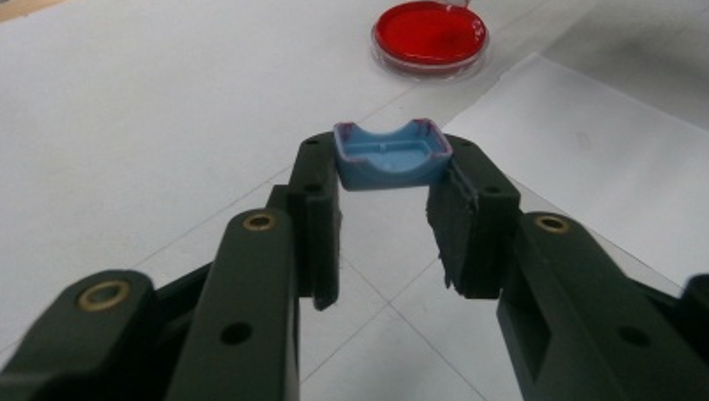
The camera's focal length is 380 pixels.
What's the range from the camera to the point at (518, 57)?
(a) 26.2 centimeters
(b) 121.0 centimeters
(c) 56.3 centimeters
a

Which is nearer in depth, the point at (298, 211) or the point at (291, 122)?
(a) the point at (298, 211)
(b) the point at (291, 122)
a

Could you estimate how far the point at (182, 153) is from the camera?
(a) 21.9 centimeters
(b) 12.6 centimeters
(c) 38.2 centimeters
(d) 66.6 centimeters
a

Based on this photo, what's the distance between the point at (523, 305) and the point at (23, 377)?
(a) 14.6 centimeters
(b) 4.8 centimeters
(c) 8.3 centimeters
c

